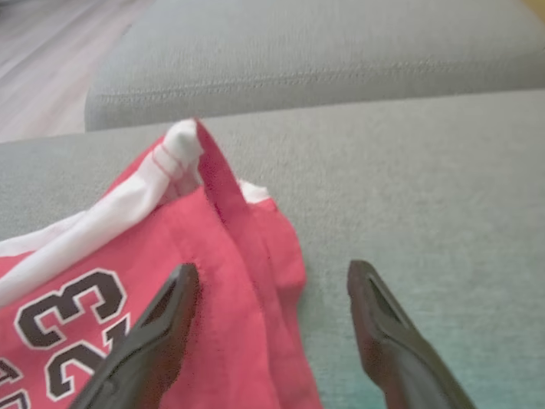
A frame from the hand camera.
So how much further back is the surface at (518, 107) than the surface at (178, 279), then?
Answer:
14.8 cm
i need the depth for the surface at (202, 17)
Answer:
49.8 cm
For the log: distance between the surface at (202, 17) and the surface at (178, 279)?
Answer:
48.0 cm
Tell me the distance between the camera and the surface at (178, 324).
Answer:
8.5 cm
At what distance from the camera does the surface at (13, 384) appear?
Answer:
10.6 cm
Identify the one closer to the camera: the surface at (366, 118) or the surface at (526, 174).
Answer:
The surface at (526, 174)
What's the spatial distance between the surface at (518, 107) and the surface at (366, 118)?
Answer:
9.5 cm
